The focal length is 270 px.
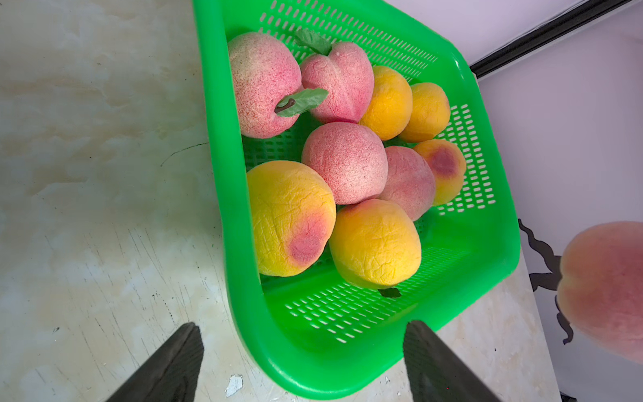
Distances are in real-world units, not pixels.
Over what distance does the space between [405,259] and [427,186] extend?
0.10 metres

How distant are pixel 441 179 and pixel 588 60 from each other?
577 millimetres

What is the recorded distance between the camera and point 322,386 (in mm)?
132

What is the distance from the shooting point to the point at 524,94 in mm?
694

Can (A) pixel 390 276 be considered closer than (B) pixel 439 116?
Yes

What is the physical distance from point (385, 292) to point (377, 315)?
30 millimetres

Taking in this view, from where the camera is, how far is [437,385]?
0.08 meters

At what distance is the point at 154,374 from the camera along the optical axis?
69mm

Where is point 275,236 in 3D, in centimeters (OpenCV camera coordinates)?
(-2.7, 1.9, 15.9)

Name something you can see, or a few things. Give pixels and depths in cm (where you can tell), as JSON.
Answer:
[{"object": "basket", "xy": [218, 160], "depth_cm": 12.0}, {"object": "held pink peach", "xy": [623, 292]}]

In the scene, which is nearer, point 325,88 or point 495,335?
point 325,88

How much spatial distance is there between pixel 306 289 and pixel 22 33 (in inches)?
9.89

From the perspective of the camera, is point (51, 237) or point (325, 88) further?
point (325, 88)

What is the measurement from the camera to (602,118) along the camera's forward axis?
605 mm

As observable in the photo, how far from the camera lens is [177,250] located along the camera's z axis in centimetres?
18.7

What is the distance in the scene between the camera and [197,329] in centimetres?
9.5

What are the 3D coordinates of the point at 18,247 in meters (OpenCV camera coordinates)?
(-0.164, 0.024, 0.135)

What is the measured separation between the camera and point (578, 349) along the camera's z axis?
2.095ft
